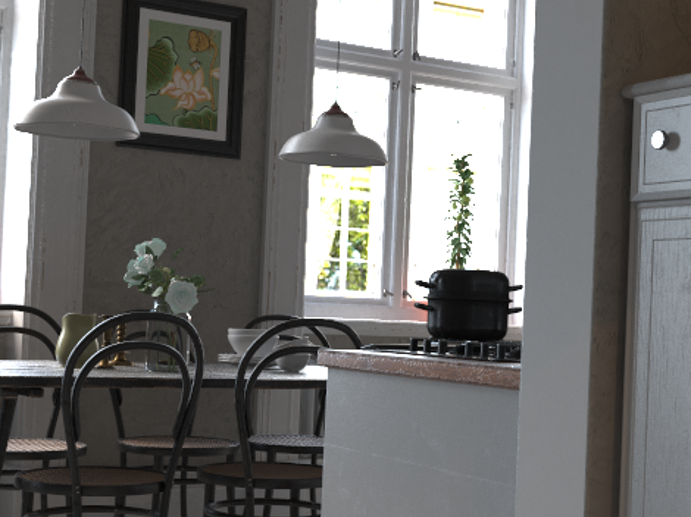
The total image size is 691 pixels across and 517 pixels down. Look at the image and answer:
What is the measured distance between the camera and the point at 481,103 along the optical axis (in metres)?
10.7

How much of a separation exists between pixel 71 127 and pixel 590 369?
106 inches

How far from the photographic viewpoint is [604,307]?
6.30ft

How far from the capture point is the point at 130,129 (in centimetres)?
398

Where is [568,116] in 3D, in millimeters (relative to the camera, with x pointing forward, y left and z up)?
(1992, -343, 218)

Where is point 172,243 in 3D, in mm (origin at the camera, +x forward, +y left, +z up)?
(5193, 681, 60)

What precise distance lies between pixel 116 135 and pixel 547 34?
240cm

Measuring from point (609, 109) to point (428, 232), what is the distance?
28.0 ft

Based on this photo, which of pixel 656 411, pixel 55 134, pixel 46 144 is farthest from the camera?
pixel 46 144

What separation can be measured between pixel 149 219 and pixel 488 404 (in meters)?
3.12

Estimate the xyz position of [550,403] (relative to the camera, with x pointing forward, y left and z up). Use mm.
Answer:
(1988, -316, -223)

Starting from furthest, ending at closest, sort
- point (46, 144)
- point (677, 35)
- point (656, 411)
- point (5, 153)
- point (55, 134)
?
point (5, 153) > point (46, 144) > point (55, 134) > point (677, 35) > point (656, 411)

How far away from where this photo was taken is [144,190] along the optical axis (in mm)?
5141

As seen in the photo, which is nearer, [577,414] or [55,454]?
[577,414]

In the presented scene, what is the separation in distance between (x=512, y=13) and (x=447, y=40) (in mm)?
4118

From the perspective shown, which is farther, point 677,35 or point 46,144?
point 46,144

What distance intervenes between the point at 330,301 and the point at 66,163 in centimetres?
151

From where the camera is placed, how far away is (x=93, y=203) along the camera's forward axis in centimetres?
504

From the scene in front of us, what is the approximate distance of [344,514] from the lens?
8.65ft

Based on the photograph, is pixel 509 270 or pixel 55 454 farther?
pixel 509 270

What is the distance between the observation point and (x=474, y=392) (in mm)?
2260

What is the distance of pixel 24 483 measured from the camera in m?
3.55

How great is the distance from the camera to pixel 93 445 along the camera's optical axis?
5.02 meters
